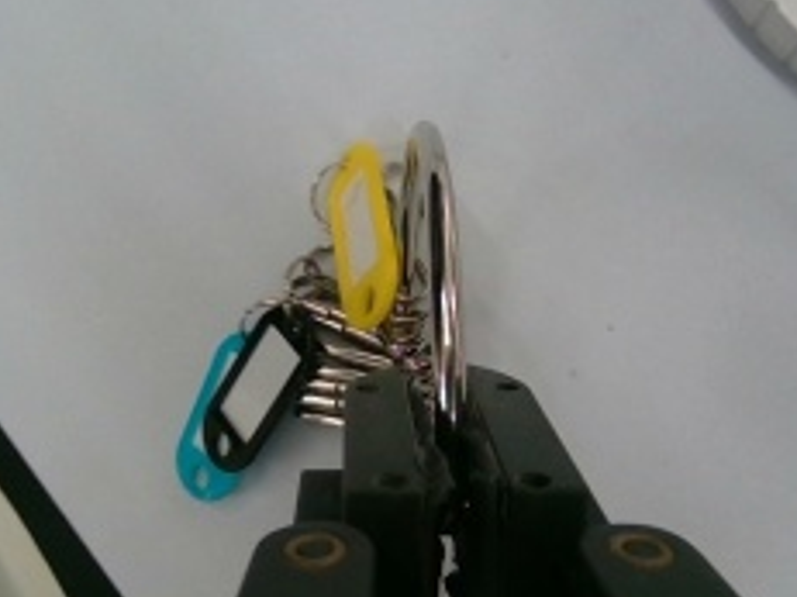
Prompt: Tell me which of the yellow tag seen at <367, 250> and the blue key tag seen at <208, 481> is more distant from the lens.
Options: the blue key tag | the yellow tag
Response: the blue key tag

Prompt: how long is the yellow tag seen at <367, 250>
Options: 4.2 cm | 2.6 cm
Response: 4.2 cm

